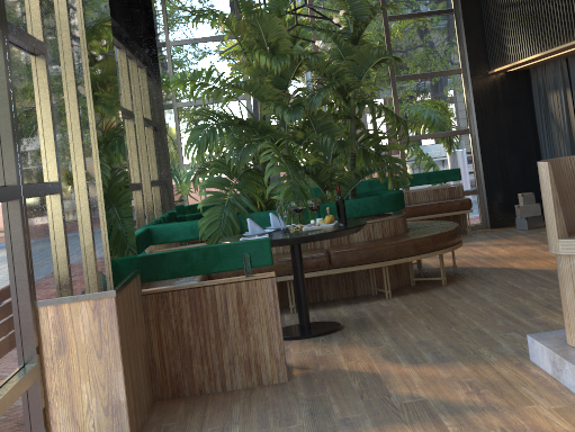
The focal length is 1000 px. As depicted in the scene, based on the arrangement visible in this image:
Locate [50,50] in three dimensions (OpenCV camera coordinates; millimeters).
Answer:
(-1158, -811, 4877)

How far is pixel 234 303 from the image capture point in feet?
19.6

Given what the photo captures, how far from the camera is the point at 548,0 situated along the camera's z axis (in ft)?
33.1

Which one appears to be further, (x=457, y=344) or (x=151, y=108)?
(x=151, y=108)

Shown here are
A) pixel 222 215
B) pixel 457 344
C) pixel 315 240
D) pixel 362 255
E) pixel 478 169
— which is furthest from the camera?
pixel 478 169

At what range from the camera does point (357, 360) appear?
6.34 m

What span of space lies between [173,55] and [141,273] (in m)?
7.50

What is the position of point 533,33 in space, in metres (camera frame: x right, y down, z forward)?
(2.73, -2.02, 10.82)

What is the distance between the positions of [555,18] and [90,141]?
6.53 meters

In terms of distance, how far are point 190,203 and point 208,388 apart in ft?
24.0

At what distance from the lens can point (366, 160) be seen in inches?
403

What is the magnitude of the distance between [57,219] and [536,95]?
29.6 ft

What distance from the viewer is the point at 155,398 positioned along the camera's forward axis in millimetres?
6009

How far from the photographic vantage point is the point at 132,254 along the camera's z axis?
18.9 feet

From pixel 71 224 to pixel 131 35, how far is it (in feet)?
13.9

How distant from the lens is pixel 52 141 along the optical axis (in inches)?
193

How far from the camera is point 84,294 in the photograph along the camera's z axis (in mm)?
4952

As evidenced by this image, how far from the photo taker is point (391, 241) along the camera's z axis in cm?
857

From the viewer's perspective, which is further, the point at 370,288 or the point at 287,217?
the point at 370,288

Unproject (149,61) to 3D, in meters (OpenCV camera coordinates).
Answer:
(-1.23, -1.37, 8.84)

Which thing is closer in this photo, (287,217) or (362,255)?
(287,217)

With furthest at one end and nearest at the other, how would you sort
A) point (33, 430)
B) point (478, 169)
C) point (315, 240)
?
point (478, 169) → point (315, 240) → point (33, 430)

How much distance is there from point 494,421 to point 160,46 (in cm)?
560
